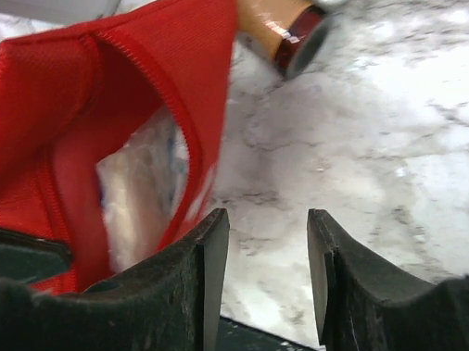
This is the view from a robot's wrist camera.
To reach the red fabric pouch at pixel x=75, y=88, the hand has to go left.
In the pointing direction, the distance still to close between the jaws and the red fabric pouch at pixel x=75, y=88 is 11 mm.
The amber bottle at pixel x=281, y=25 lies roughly 105 mm from the fingertips.
